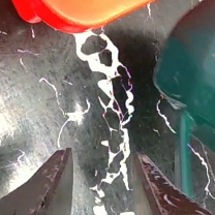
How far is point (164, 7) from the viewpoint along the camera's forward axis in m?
0.261

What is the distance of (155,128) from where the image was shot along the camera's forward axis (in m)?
0.255

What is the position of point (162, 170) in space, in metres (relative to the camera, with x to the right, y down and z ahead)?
(0.035, 0.040, 0.256)

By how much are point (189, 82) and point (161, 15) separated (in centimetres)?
8.9

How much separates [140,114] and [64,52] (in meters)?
0.061

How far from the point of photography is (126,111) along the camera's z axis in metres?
0.245

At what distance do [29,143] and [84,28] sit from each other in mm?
90

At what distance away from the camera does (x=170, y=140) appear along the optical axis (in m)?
0.259

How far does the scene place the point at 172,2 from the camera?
0.865 ft

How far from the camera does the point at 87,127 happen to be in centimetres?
23.3

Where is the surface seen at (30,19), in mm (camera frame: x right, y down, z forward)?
(-39, -45, 207)

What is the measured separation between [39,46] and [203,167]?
5.34 inches

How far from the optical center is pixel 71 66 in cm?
23.0

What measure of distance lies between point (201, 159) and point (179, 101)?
0.091 metres

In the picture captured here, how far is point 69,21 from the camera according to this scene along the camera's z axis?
0.146m

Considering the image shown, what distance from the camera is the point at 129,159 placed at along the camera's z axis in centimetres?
24.6

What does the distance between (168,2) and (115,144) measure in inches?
3.91

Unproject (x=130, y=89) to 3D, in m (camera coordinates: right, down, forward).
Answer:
(0.014, -0.011, 0.248)
